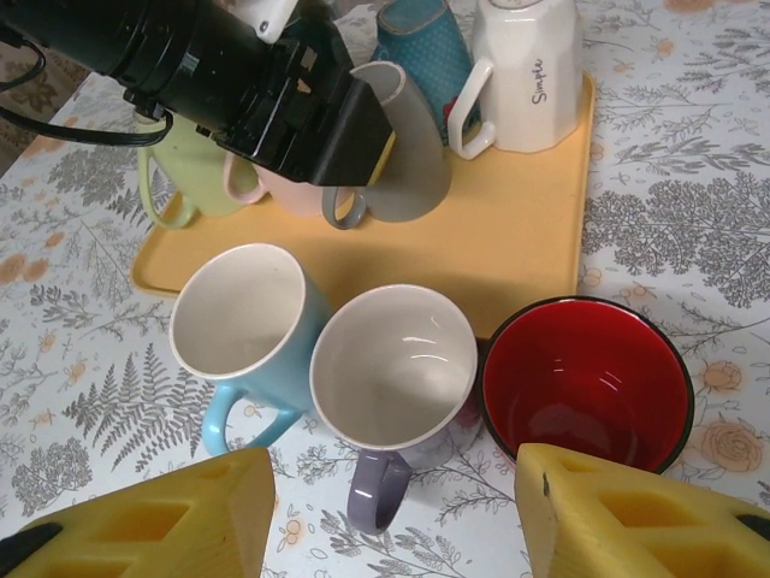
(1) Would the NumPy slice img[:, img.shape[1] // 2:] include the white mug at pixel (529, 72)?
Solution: Yes.
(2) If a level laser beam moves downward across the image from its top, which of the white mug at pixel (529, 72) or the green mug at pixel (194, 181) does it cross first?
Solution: The white mug.
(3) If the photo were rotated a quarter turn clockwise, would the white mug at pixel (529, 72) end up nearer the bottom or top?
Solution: Bottom.
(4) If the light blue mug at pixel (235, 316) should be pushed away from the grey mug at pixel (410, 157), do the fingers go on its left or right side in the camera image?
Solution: Right.
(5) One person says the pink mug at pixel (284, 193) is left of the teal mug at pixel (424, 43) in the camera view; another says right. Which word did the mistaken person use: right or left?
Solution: Right.
